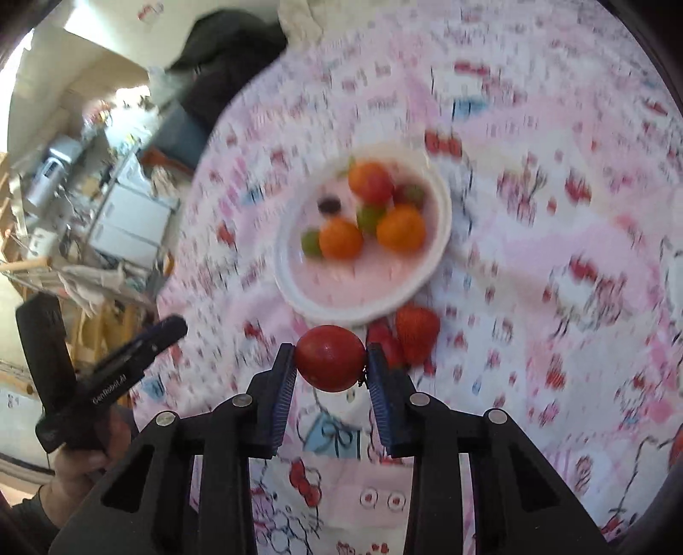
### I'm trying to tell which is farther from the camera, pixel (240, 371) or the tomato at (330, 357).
pixel (240, 371)

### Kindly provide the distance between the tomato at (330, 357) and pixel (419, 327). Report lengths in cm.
9.5

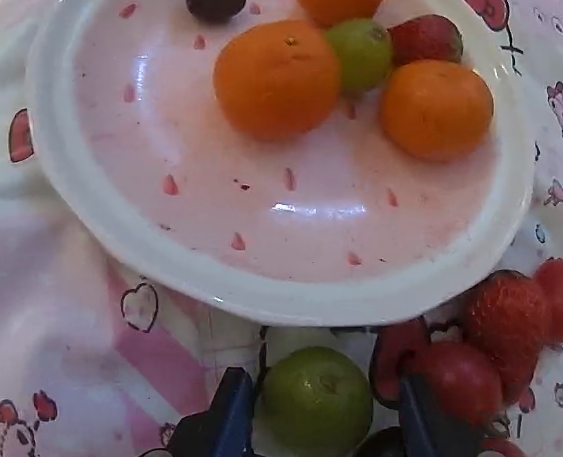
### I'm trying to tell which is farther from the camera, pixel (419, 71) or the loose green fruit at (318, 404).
pixel (419, 71)

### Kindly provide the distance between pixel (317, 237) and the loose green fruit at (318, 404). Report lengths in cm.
5.7

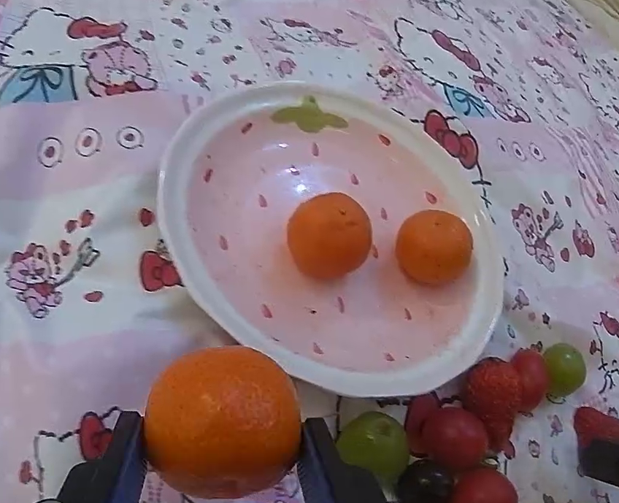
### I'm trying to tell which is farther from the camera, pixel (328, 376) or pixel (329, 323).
pixel (329, 323)

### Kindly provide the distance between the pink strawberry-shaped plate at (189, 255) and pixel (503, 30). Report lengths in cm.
52.8

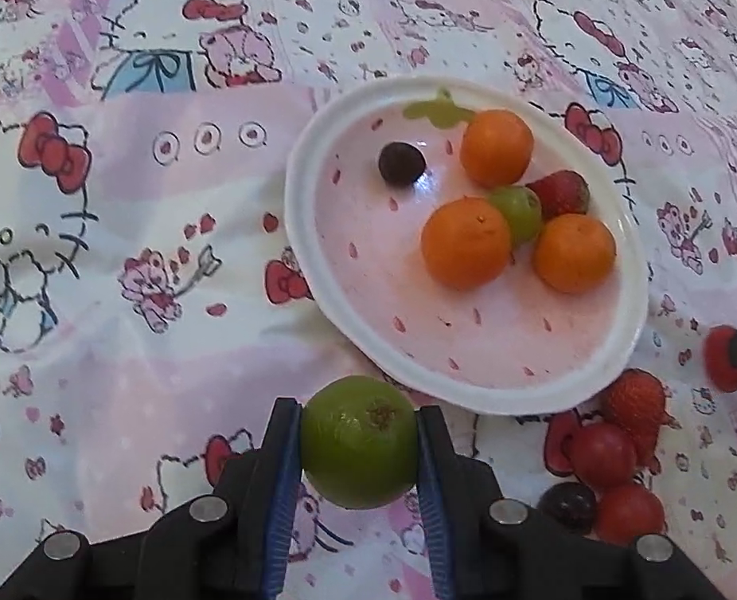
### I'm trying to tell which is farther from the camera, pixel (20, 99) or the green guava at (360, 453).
pixel (20, 99)

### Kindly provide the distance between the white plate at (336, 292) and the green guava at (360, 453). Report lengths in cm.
10.4

